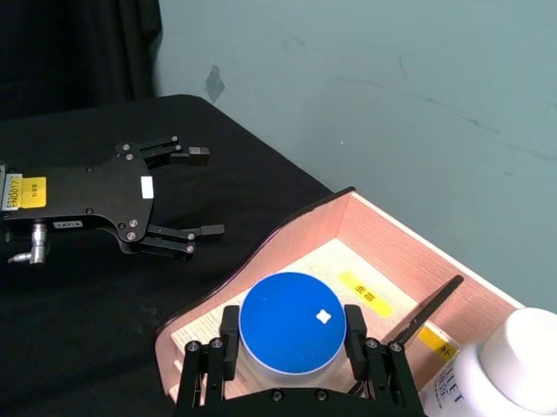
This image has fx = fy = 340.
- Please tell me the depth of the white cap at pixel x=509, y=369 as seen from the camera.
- 13.6 centimetres
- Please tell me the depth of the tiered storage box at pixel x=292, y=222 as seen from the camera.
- 25.8 centimetres
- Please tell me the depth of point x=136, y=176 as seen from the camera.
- 26.6 centimetres
